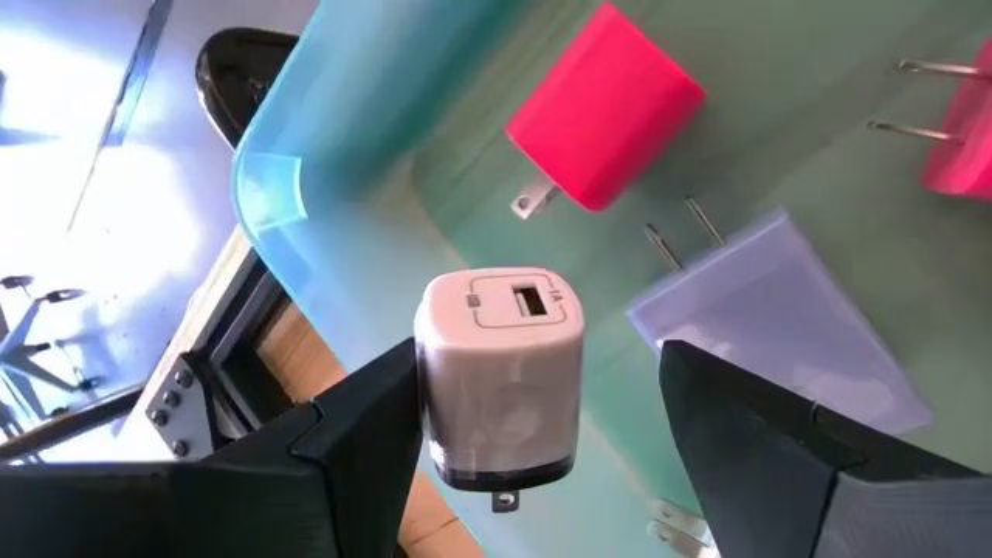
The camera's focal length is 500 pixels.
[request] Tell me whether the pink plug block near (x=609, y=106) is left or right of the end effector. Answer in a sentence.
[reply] With respect to the fingers, the pink plug block near (x=609, y=106) is located on the right.
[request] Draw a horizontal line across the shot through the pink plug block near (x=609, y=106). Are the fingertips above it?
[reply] No.
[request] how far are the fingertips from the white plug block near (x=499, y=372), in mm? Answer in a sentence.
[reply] Measured at the fingertips, my distance to the white plug block near (x=499, y=372) is 27 millimeters.
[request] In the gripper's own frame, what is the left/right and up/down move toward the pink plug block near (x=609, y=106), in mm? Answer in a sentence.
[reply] To line the gripper up with the pink plug block near (x=609, y=106) in its own frame, it should move 16 millimeters right and 54 millimeters up.
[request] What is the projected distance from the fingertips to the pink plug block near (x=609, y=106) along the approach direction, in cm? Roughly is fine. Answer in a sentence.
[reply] Moving straight along its axis, the tool tip reaches the level of the pink plug block near (x=609, y=106) after 3 centimeters.
